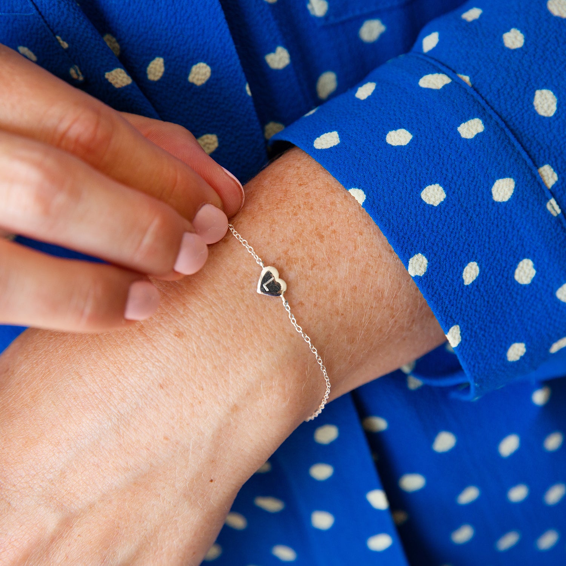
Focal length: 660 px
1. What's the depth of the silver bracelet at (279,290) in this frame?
Roughly 15.9 cm.
